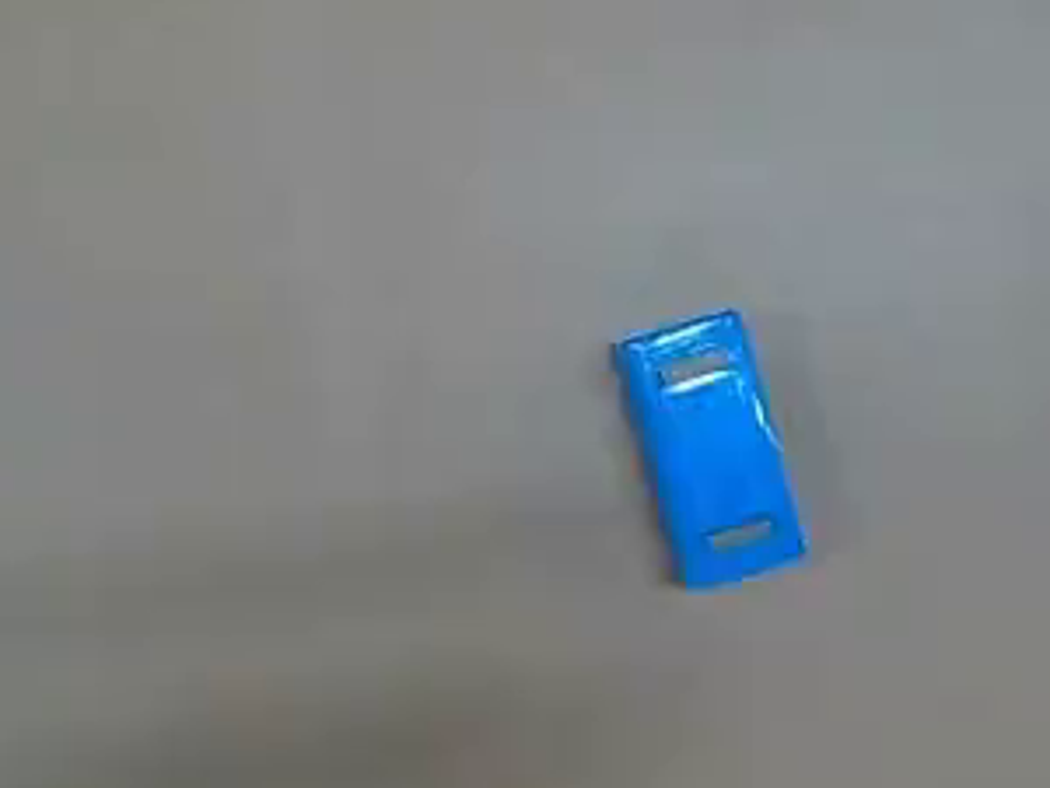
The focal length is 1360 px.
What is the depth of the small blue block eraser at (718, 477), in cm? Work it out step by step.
Real span ~ 10.8 cm
Opposite edges: (674, 323), (747, 575)
Apparent span = sqrt((747 - 674)**2 + (575 - 323)**2) = 262 px
Distance = focal length * real span / apparent span = 1360 * 10.8 / 262 = 56.1 cm
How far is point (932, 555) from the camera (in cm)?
59.3
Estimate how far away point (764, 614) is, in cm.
59.5
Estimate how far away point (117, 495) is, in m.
0.59
